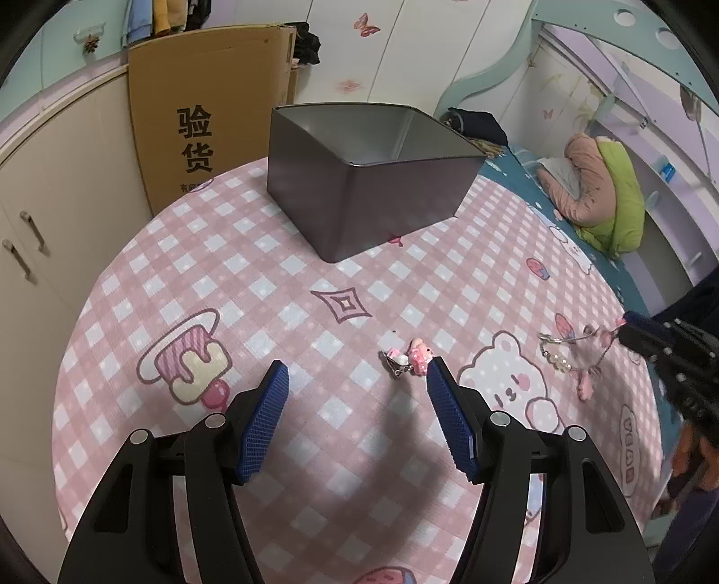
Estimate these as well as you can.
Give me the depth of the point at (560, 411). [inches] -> 5.7 in.
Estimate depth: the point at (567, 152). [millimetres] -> 1093 mm.
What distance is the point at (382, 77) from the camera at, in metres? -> 1.067 m.
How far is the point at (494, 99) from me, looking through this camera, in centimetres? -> 113.5 cm.
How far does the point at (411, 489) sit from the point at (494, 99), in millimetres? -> 1790 mm.
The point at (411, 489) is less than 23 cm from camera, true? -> Yes.
